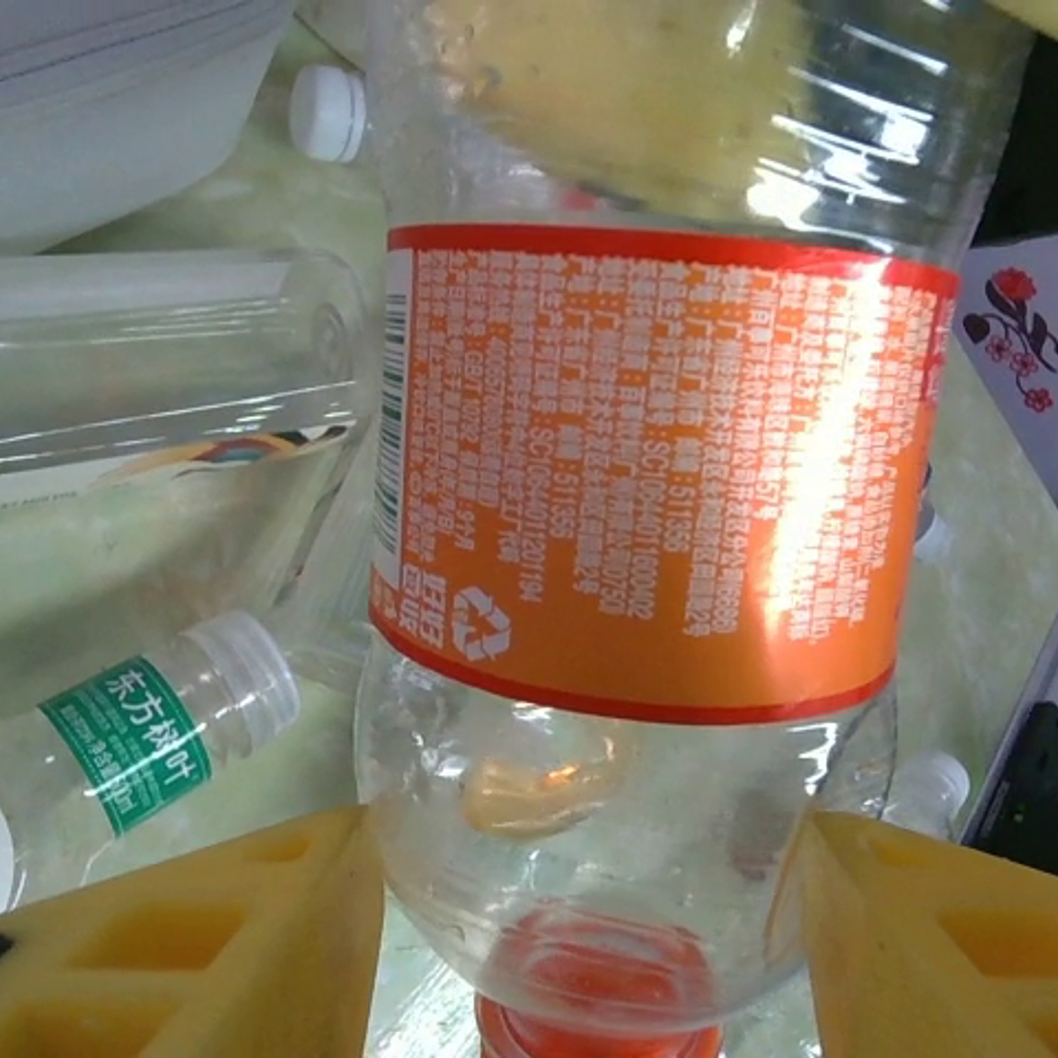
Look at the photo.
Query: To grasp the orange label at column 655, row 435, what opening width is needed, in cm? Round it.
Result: approx. 5 cm
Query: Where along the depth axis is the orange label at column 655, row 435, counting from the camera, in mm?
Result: approx. 74 mm
